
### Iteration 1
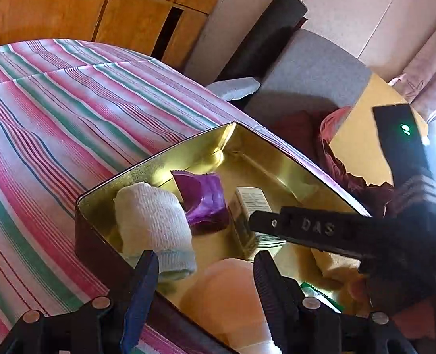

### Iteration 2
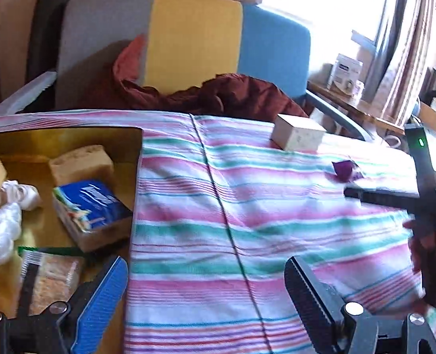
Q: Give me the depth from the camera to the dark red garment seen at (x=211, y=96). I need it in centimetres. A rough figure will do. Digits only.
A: 66
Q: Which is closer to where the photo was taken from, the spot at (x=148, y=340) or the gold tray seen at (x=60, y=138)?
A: spot at (x=148, y=340)
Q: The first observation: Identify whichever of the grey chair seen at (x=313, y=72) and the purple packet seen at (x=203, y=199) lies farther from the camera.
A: grey chair
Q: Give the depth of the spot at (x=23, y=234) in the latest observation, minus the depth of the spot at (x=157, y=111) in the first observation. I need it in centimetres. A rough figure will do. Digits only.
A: -20
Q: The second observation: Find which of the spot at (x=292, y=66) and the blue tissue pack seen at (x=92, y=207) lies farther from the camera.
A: spot at (x=292, y=66)
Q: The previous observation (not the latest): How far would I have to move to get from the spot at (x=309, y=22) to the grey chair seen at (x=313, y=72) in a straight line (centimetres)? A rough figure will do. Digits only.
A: 38
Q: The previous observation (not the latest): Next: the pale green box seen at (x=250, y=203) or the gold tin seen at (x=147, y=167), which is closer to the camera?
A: gold tin
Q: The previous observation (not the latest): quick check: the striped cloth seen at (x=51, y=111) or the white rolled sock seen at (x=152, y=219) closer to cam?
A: white rolled sock
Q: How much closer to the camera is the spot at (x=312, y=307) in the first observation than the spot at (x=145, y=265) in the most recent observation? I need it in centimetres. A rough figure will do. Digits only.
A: 12
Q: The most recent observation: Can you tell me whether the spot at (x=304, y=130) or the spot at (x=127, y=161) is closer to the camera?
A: spot at (x=127, y=161)
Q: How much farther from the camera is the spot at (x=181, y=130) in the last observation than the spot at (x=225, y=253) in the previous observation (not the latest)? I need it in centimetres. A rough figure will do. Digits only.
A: 19
